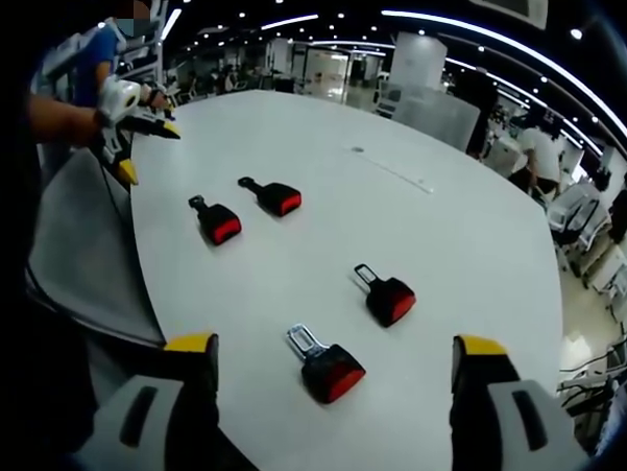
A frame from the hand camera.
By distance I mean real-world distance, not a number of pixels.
point (x=208, y=264) distance from point (x=436, y=390): 333 millimetres
nearer to lens (point (x=211, y=100) / point (x=316, y=387)): point (x=316, y=387)
measured depth of point (x=190, y=174): 458 millimetres
point (x=436, y=390) vs point (x=208, y=264) farther: point (x=208, y=264)
point (x=175, y=252) distance from viewpoint: 293 millimetres
distance camera to point (x=386, y=422): 154 millimetres
Euclidean distance point (x=211, y=100) to point (x=386, y=422): 1773 millimetres
